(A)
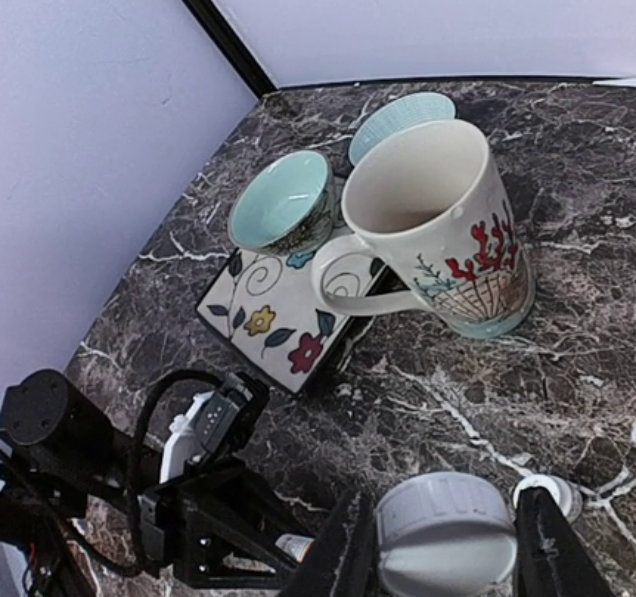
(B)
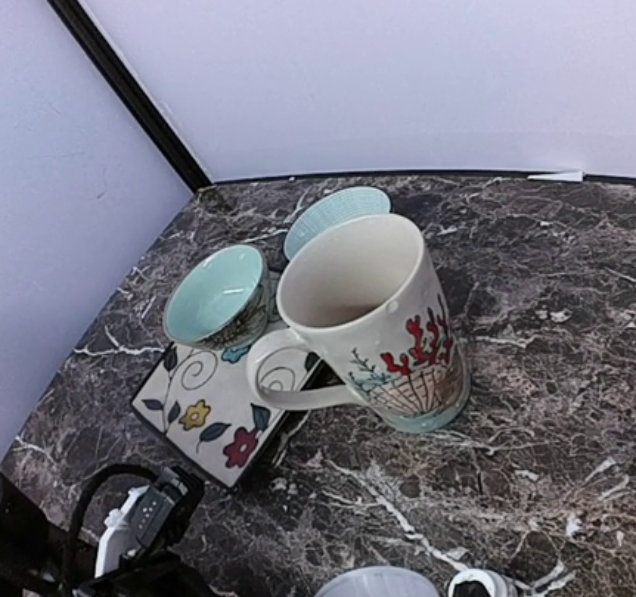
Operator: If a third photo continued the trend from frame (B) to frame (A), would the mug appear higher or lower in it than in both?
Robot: higher
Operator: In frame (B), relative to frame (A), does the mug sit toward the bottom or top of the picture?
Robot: bottom
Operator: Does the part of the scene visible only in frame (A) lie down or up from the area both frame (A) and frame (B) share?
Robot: down
